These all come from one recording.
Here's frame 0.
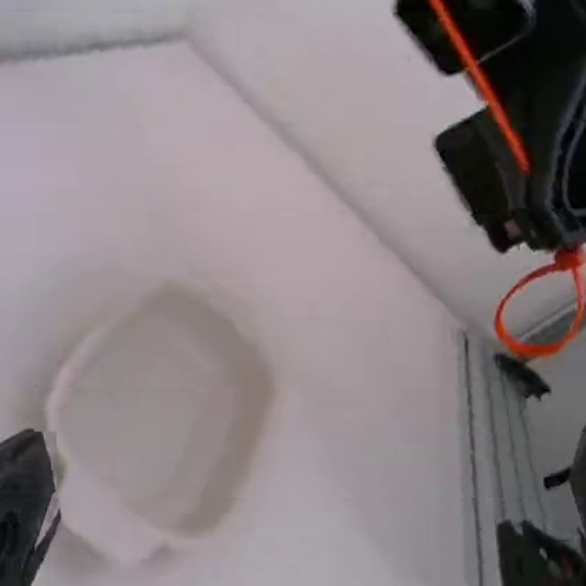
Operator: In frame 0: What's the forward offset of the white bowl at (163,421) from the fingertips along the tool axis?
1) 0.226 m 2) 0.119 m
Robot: 1
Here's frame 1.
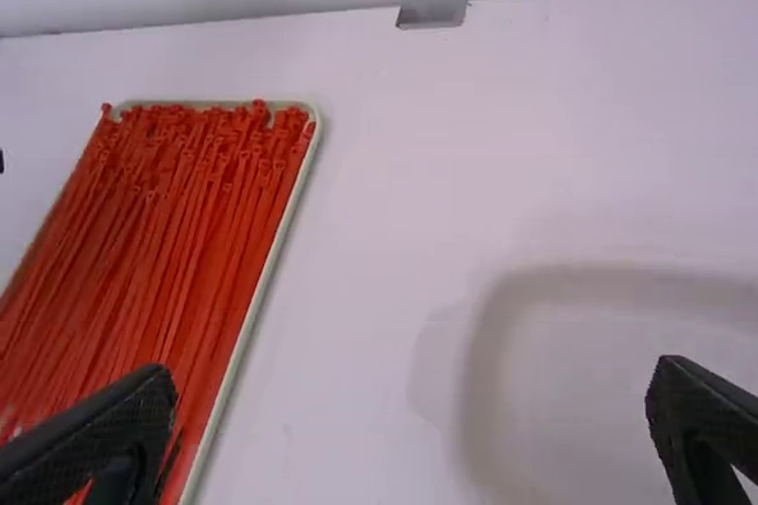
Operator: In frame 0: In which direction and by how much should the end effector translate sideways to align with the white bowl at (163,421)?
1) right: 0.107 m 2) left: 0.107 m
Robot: 2
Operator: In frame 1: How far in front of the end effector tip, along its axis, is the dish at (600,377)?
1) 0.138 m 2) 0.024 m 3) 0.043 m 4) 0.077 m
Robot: 1
